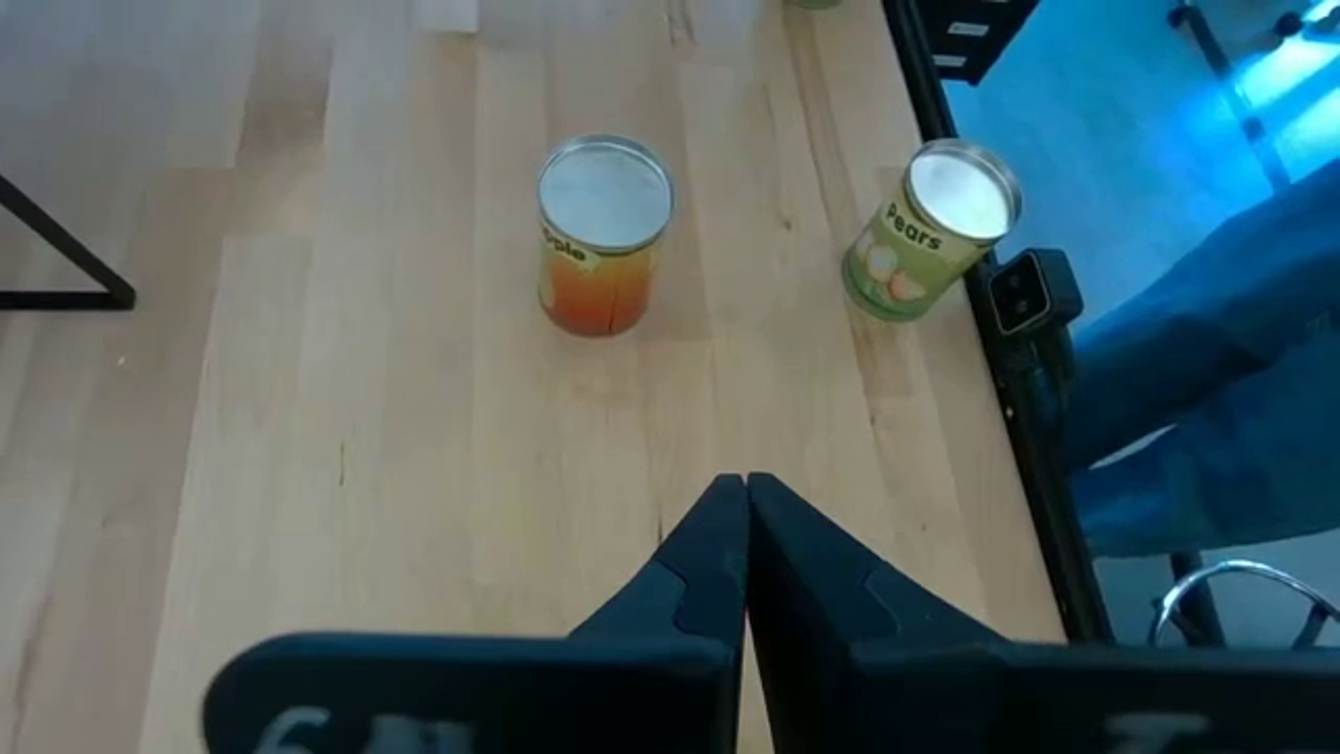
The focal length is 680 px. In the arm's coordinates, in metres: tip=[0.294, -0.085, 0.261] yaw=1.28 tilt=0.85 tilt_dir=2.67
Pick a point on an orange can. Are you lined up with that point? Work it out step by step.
Orange can: pixel (604, 233)
Going straight down, the gripper lands at: (590, 661)
Error right in the image ≈ -0.015 m (measured parallel to the ground, though from here the point appears right of the landing spot)
Error up in the image ≈ 0.178 m
Image right, in the arm's axes = (cos(yaw), sin(yaw)) = (cos(1.28), sin(1.28)) = (0.287, 0.958)
Image up, in the arm's axes = (-sin(yaw), cos(yaw)) = (-0.958, 0.287)
Move = error right × image right + error up × image up = -0.015 × (0.287, 0.958) + 0.178 × (-0.958, 0.287) = (-0.175, 0.037) m
Goal = tip + move = (0.294, -0.085) + (-0.175, 0.037) = (0.119, -0.048) m
Distance to move = √((-0.175)² + 0.037²) = 0.179 m
Lined up (within 0.02 m)? 0.179 ≥ 0.02, so no
